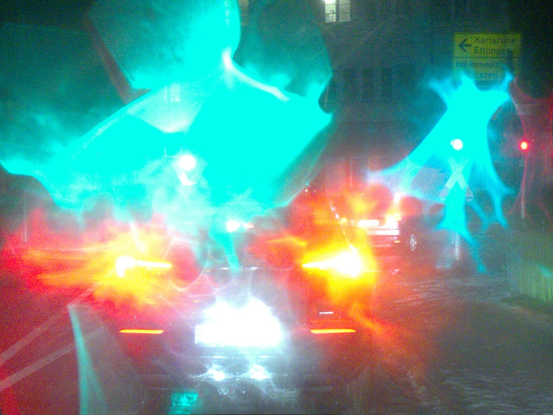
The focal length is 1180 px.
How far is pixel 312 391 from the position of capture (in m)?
7.20

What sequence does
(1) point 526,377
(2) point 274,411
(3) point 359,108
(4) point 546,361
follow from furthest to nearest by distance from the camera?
1. (3) point 359,108
2. (4) point 546,361
3. (1) point 526,377
4. (2) point 274,411

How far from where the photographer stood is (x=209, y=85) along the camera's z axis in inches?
1922

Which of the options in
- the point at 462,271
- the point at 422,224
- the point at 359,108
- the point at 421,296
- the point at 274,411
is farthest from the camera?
the point at 359,108

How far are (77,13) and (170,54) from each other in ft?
89.6

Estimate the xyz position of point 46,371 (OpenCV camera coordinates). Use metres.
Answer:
(-2.02, 1.43, 10.37)

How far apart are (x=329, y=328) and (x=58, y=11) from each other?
6813 cm

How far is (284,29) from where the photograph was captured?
159 feet

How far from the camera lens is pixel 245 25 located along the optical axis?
4866 cm

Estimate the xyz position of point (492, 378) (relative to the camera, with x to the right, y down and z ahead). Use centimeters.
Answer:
(170, 134, 936)

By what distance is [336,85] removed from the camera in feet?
157

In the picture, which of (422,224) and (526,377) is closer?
(526,377)

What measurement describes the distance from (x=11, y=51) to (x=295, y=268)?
66639mm

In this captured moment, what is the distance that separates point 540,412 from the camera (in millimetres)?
7843

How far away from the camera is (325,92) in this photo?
157 ft

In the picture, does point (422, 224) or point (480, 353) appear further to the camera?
point (422, 224)

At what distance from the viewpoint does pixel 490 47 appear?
2532cm

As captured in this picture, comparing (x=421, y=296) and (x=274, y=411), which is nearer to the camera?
(x=274, y=411)

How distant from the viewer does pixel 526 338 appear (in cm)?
1179

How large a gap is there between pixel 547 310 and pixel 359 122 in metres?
33.9

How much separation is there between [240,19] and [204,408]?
42.4 meters

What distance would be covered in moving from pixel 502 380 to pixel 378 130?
38.9m

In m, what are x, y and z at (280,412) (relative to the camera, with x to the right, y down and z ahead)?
(0.02, 1.23, 7.17)
